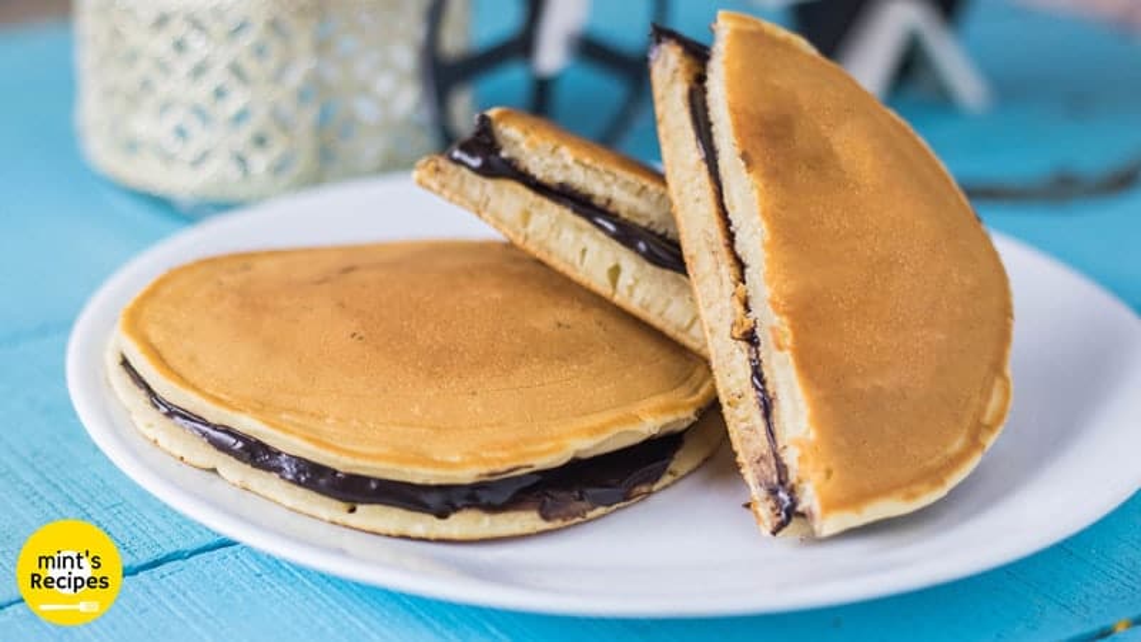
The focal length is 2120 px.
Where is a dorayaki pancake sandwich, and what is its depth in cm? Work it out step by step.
Location: (411, 387)
Edge pixels: (111, 353), (723, 425)
Size in the image = √((723 - 111)² + (425 - 353)²) = 616 px
Actual size ≈ 10.7 cm
Distance = focal length × actual size / size in the image = 2120 × 10.7 / 616 = 36.8 cm
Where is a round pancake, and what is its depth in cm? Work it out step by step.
Location: (381, 512)
Edge pixels: (141, 431), (698, 465)
Size in the image = √((698 - 141)² + (465 - 431)²) = 558 px
Actual size ≈ 9.3 cm
Distance = focal length × actual size / size in the image = 2120 × 9.3 / 558 = 35.3 cm
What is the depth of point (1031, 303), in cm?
44.0
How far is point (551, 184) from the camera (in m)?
0.406
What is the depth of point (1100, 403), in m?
0.395
